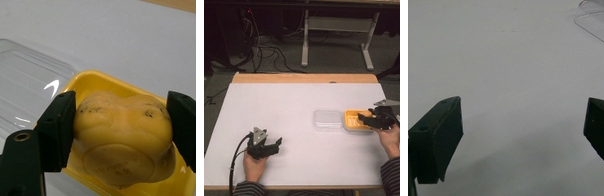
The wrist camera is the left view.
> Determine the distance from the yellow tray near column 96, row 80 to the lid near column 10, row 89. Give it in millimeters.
110 millimeters
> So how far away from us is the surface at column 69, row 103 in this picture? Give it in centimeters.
8.8 centimeters
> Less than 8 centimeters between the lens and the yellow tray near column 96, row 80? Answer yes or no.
No
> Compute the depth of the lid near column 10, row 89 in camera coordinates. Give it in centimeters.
21.5 centimeters
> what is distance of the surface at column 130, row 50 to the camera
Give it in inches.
9.3 inches
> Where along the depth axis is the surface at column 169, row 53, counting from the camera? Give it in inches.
9.0 inches
